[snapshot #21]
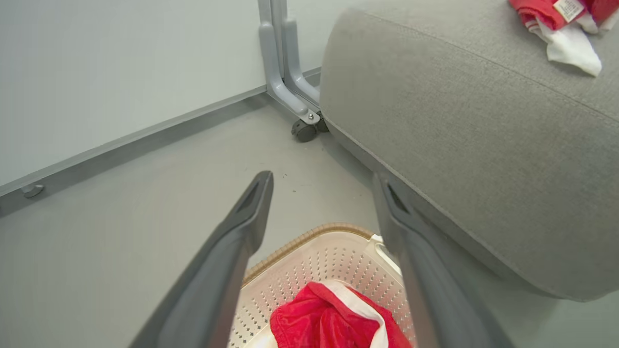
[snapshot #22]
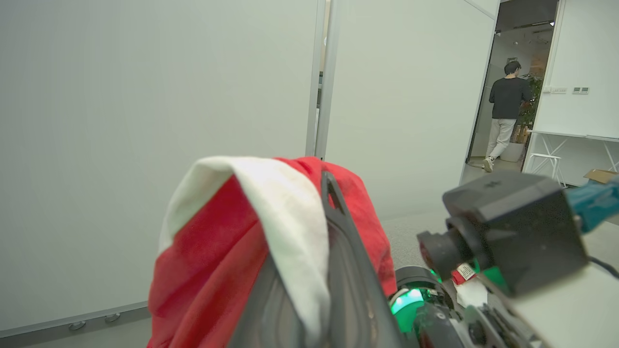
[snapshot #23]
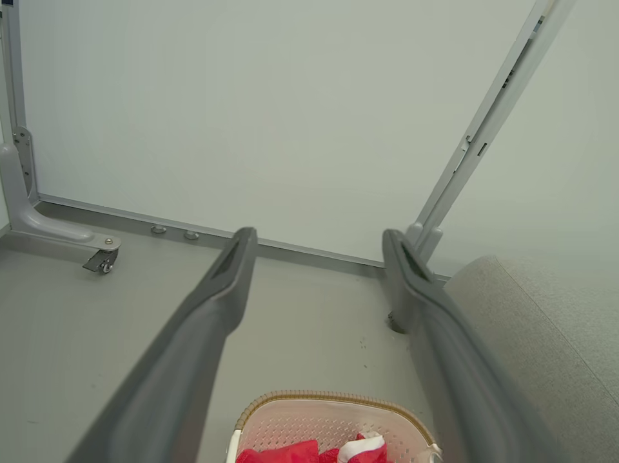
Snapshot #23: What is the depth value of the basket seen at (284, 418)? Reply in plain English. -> Approximately 0.479 m.
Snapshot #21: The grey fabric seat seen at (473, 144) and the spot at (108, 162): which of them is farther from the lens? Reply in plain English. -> The spot at (108, 162) is deeper.
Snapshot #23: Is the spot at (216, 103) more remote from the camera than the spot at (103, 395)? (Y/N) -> Y
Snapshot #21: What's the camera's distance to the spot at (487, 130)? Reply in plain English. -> It's about 0.286 m away.
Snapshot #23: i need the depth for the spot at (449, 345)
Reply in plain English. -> It's roughly 0.068 m from the lens.
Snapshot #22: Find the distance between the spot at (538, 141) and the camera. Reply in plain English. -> Approximately 3.176 m.
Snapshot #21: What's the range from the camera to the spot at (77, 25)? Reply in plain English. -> It's about 0.392 m away.
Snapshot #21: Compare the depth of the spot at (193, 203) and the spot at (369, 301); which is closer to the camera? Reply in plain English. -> It looks like the spot at (369, 301) is nearer.
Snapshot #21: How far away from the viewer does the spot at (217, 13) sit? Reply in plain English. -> Maybe 0.516 m.
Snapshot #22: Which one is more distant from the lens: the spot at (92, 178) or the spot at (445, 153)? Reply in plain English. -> I'd go with the spot at (445, 153).
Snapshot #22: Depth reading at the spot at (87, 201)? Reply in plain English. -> It's roughly 0.558 m from the lens.
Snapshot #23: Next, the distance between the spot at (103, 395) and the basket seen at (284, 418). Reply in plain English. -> approx 0.303 m
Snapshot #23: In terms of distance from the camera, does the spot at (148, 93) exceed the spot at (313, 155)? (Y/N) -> N
